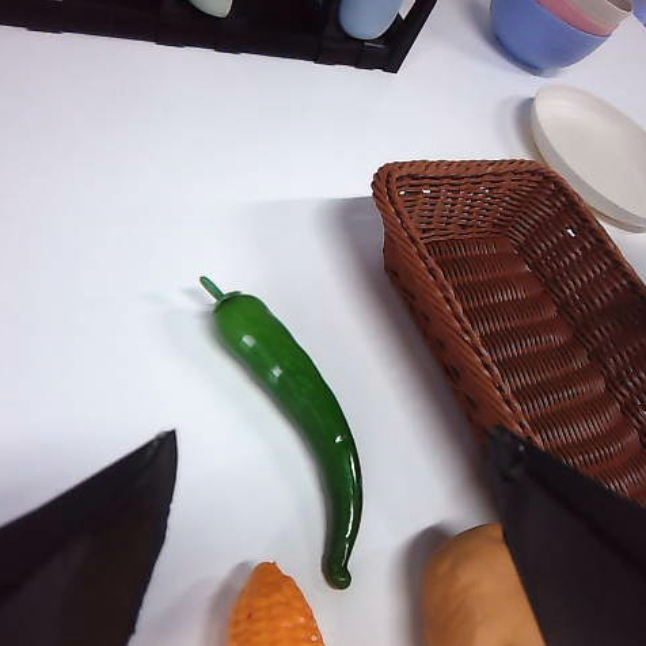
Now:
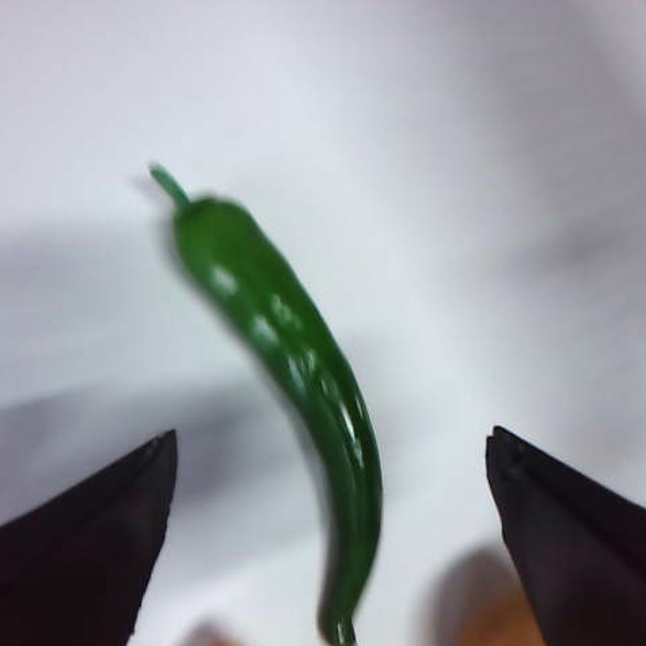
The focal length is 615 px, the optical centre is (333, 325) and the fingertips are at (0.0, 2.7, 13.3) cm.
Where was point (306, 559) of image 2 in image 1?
[309, 526]
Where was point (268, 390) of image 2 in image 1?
[280, 417]
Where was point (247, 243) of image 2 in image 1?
[263, 319]
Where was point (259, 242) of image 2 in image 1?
[270, 319]
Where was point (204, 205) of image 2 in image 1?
[234, 296]
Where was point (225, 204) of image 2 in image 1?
[248, 296]
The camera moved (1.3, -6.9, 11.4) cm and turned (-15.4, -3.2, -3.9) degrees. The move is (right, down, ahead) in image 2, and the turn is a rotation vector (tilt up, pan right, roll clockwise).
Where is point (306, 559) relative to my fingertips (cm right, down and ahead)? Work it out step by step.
Match in image 1: (309, 526)
Lens distortion: small
Corrected for the turn = (309, 526) rotated by (15.4, 3.2, 3.9) degrees = (336, 353)
Disparity in y = 353 − 559 = -206 px
Pixels from centre = 353 − 325 = 28 px
Depth = (focal length × move down − pixels from centre × move ahead) / disparity = (615 × (-6.9) − 28 × 11.4) / (-206) = (-4243.5 − 319.2) / (-206) = -4562.7 / (-206) = 22.1 cm
Right of the camera = (x − centre x) × depth / focal length = (306 − 333) × 22.1 / 615 = -1.0 cm
Down from the camera = (y − centre y) × depth / focal length = (559 − 325) × 22.1 / 615 = 8.4 cm
Offset = (right, down, depth) − fingertips = (-1.0, 8.4, 22.1) − (0.0, 2.7, 13.3) = (-1.0, 5.7, 8.8) cm
Is that point where the fingertips would close? no
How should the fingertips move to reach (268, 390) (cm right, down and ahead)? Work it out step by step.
Match in image 1: (280, 417)
Lens distortion: small
Corrected for the turn = (280, 417) rotated by (15.4, 3.2, 3.9) degrees = (314, 248)
Disparity in y = 248 − 390 = -142 px
Pixels from centre = 248 − 325 = -77 px
Depth = (focal length × move down − pixels from centre × move ahead) / disparity = (615 × (-6.9) − (-77) × 11.4) / (-142) = (-4243.5 − (-877.8)) / (-142) = -3365.7 / (-142) = 23.7 cm
Right of the camera = (x − centre x) × depth / focal length = (268 − 333) × 23.7 / 615 = -2.5 cm
Down from the camera = (y − centre y) × depth / focal length = (390 − 325) × 23.7 / 615 = 2.5 cm
Offset = (right, down, depth) − fingertips = (-2.5, 2.5, 23.7) − (0.0, 2.7, 13.3) = (-2.5, -0.2, 10.4) cm
Is that point where the fingertips would close? no
